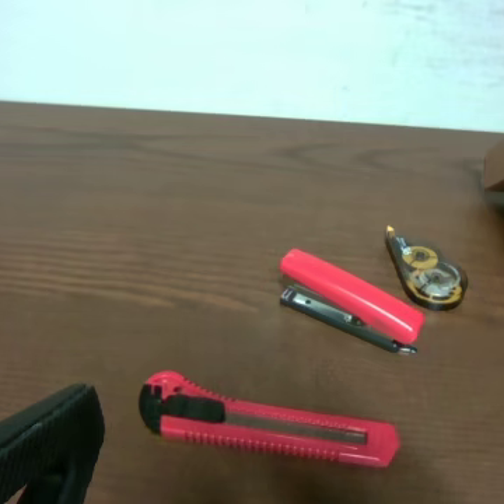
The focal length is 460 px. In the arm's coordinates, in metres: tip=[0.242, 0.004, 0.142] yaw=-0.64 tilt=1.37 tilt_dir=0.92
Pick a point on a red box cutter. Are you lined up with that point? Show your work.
Red box cutter: at (188, 413)
Spot straight below the gripper: below the image
Offset right in the image ~ -0.057 m
Offset up in the image ~ 0.087 m
Image right, in the arm's axes = (cos(yaw), sin(yaw)) = (cos(-0.64), sin(-0.64)) = (0.802, -0.597)
Image up, in the arm's axes = (-sin(yaw), cos(yaw)) = (0.597, 0.802)
Move = offset right * image right + offset up * image up = -0.057 * (0.802, -0.597) + 0.087 * (0.597, 0.802) = (0.006, 0.104) m
Target = tip + move = (0.242, 0.004) + (0.006, 0.104) = (0.248, 0.108) m
Distance to move = sqrt(0.006**2 + 0.104**2) = 0.104 m
Lined up (within 0.02 m)? 0.104 >= 0.02, so no
